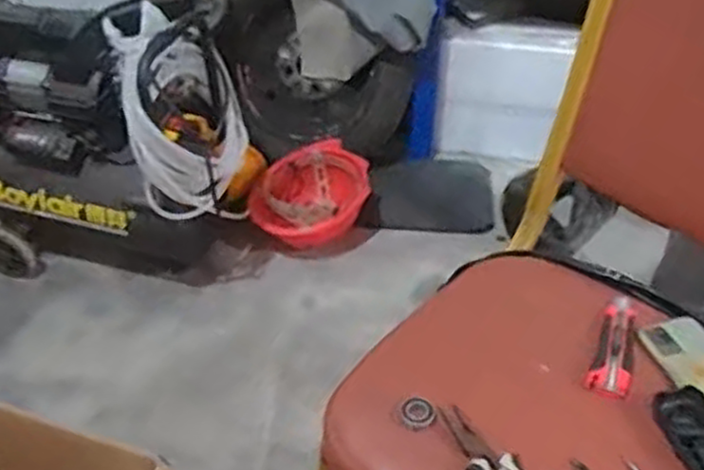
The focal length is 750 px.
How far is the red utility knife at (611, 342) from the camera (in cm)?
79.3
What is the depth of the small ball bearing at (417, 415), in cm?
72.9
